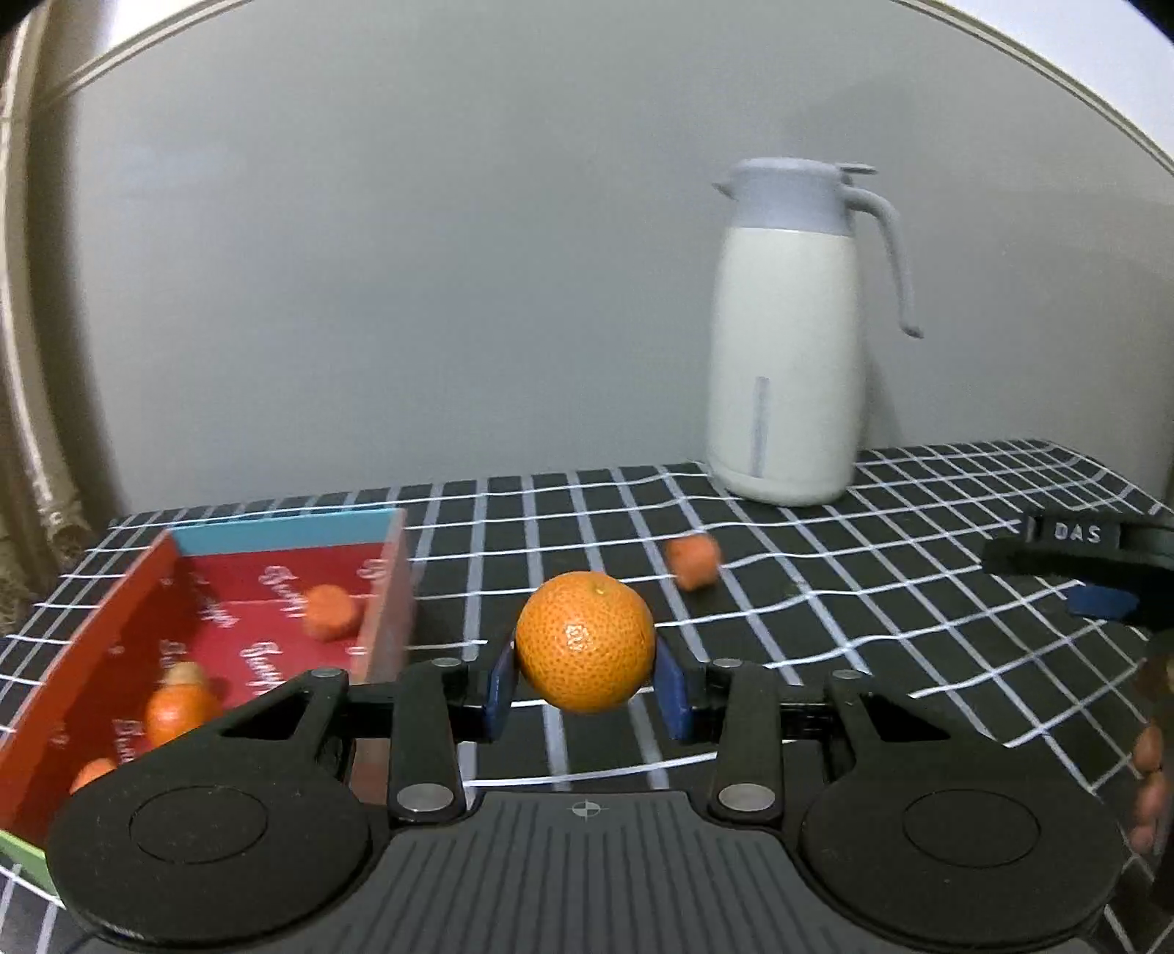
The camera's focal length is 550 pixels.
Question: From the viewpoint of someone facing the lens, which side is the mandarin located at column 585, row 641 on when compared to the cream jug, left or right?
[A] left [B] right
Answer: [B] right

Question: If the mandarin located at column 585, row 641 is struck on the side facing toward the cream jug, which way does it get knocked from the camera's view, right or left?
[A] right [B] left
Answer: [B] left

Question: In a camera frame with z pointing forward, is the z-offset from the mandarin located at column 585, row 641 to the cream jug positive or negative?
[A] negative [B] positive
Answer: [B] positive

